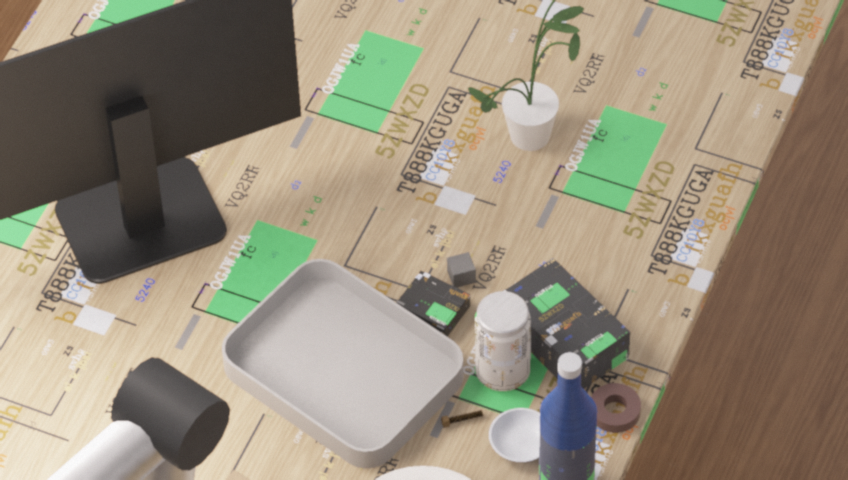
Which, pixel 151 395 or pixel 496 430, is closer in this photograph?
pixel 151 395

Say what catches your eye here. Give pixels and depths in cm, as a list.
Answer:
- cube (461, 270): 461.7 cm

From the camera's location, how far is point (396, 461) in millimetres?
4465

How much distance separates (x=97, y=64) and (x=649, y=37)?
933 millimetres

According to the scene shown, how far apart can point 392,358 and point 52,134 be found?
569 millimetres

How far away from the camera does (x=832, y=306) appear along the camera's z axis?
5.495 m

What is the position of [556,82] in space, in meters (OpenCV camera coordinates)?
(0.199, -0.236, 4.866)

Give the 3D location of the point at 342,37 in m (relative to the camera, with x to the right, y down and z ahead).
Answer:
(-0.124, -0.308, 4.928)

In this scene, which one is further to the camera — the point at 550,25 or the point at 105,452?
the point at 550,25

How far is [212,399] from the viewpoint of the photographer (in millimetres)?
3940

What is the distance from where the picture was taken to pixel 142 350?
4.586m

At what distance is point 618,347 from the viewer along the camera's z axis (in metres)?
4.516

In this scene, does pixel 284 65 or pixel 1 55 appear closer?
pixel 284 65

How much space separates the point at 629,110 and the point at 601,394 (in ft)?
1.727

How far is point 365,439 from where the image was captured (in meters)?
4.484

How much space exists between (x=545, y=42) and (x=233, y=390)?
0.775m

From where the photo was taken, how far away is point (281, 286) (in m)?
4.596

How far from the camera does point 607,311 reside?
4.530 meters
